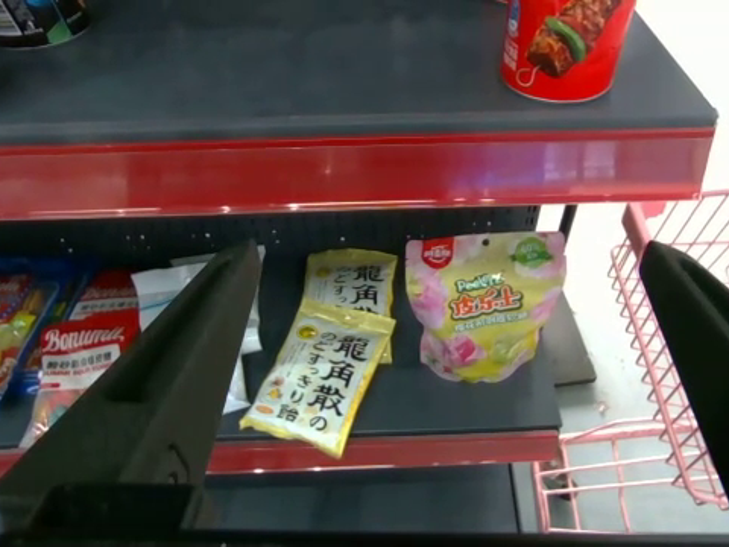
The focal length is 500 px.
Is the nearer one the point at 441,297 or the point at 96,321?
the point at 441,297

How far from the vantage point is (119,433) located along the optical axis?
0.074m

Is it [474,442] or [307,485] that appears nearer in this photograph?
[474,442]

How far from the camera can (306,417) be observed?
0.596 metres

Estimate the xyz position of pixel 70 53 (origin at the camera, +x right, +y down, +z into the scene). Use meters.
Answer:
(-0.199, -0.150, 0.356)

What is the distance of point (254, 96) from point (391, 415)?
44.2cm

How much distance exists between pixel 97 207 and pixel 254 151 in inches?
3.74

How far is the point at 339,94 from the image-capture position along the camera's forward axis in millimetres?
291

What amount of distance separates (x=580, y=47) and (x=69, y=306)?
738 mm

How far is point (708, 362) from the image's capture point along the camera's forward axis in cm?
9.1

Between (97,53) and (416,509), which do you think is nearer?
(97,53)

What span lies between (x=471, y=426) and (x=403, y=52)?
0.456 metres

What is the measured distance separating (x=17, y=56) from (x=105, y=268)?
494 millimetres

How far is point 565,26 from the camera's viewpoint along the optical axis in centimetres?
24.3

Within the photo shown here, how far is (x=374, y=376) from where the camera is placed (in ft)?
2.186

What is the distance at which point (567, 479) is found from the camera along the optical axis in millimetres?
973

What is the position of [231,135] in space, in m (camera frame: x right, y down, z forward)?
(-0.070, -0.074, 0.273)

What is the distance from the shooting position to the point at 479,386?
64.8cm

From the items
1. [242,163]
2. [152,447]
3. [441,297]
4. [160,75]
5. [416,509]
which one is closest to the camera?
[152,447]

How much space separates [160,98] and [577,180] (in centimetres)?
25.0

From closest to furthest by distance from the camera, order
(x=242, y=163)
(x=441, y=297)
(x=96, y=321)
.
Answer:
1. (x=242, y=163)
2. (x=441, y=297)
3. (x=96, y=321)

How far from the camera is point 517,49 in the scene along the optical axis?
267 mm

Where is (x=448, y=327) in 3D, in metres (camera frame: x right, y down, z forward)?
(0.101, 0.064, 0.577)
